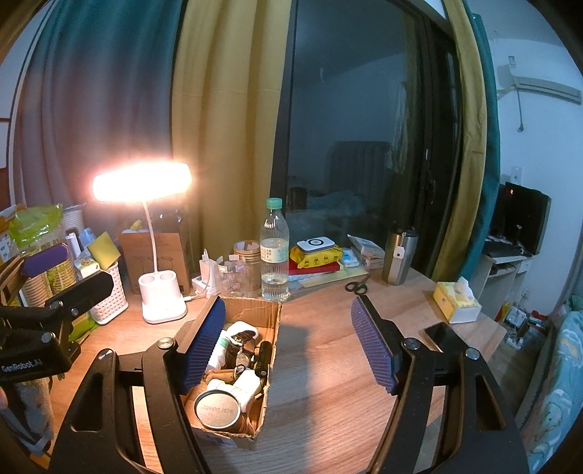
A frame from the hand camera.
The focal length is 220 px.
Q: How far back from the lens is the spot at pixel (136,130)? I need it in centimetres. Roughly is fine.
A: about 41 centimetres
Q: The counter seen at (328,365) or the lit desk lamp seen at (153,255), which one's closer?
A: the counter
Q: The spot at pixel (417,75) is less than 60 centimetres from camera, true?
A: nope
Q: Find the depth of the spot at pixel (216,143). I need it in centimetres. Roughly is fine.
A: about 50 centimetres
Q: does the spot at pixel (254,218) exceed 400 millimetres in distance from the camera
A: yep
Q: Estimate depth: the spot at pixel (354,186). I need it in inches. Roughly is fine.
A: about 35 inches
